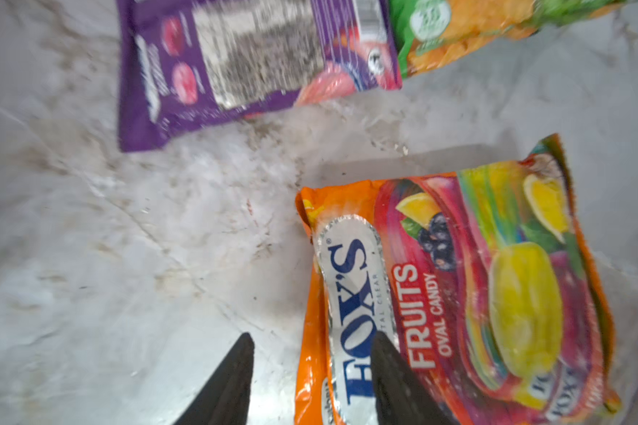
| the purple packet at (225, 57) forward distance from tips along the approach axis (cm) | 8 |
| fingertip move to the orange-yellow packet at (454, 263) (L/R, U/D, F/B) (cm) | right by 7; up by 2; forward by 3 |
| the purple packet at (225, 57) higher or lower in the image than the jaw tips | higher |
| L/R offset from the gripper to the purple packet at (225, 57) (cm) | left by 4 |
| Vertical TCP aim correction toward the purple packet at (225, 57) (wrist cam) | up |
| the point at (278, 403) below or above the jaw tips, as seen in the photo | below |
